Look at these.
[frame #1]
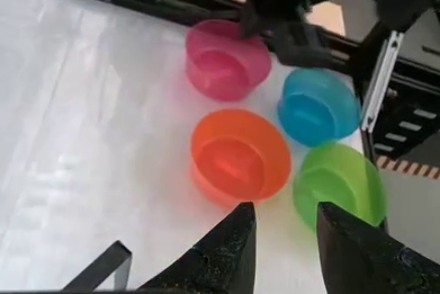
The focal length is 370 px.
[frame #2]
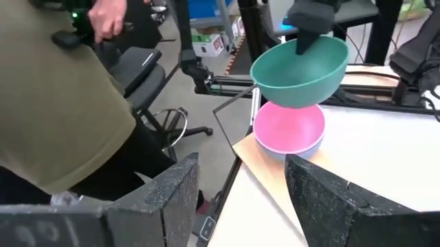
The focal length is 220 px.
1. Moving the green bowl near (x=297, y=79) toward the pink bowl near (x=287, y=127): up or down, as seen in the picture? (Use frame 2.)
down
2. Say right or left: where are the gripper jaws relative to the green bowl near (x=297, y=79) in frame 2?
left
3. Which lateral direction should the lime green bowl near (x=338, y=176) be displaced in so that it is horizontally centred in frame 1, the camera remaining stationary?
left
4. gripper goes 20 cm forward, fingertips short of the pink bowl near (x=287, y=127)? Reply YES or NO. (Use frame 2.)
YES
